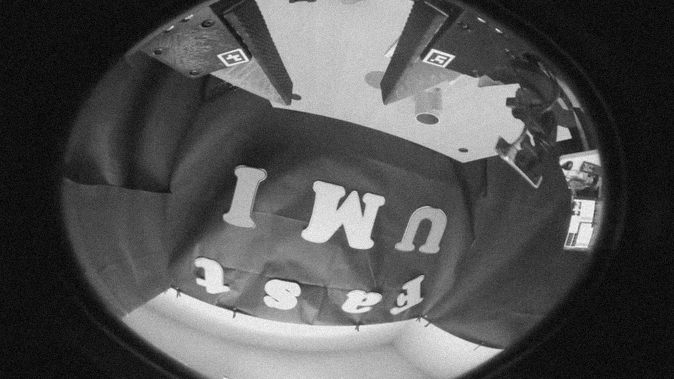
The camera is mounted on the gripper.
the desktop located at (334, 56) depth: 366 mm
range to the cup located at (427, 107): 424 mm
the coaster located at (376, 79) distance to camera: 447 mm
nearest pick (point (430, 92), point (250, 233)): Point (430, 92)
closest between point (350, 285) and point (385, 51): Point (385, 51)
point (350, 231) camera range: 866 mm
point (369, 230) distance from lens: 882 mm
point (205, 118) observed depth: 676 mm
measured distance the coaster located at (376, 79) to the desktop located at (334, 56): 153 mm
